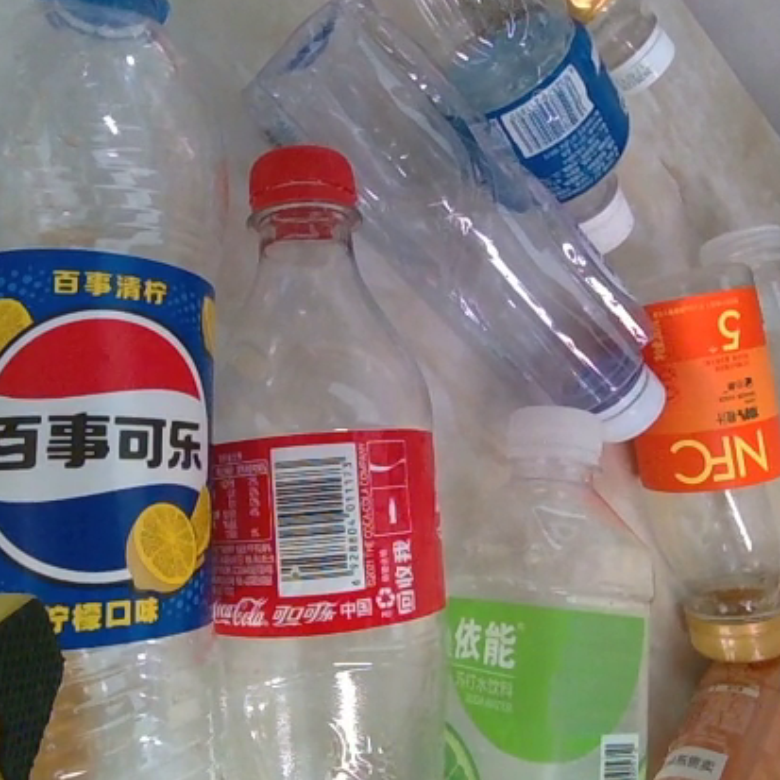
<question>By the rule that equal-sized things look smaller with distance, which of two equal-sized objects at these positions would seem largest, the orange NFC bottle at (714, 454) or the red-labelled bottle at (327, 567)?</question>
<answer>the red-labelled bottle</answer>
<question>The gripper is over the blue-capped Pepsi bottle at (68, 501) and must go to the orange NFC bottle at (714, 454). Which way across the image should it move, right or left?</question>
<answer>right</answer>
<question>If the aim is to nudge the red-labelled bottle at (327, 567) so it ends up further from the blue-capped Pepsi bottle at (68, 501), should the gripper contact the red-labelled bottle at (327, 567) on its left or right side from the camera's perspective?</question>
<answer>left</answer>
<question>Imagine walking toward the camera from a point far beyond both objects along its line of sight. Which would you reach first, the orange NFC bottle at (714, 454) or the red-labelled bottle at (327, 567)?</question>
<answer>the orange NFC bottle</answer>
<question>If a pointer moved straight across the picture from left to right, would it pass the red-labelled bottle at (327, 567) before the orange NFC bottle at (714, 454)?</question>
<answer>yes</answer>
